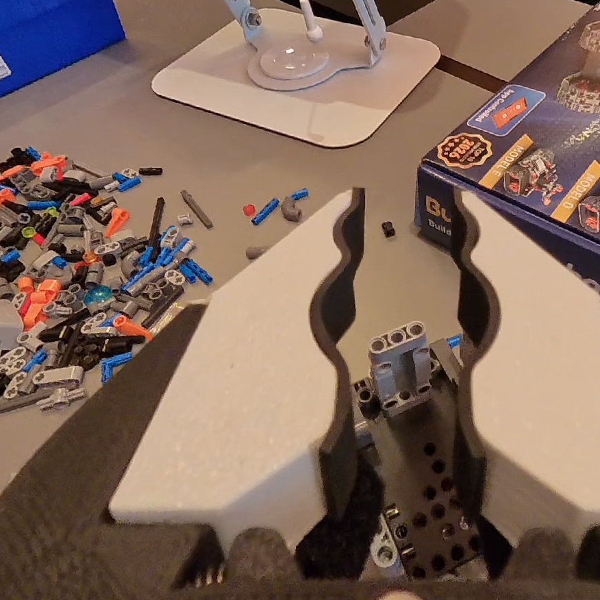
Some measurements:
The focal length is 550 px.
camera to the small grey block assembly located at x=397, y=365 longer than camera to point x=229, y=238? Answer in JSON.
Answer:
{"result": false}
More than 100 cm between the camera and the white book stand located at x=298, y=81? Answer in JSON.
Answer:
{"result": false}
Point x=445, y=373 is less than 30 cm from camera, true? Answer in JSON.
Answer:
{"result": true}
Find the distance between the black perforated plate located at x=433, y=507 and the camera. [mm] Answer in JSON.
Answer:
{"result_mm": 225}
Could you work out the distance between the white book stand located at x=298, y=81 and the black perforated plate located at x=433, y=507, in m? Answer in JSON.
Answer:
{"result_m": 0.365}
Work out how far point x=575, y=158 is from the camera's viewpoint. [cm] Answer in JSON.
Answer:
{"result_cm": 26.9}
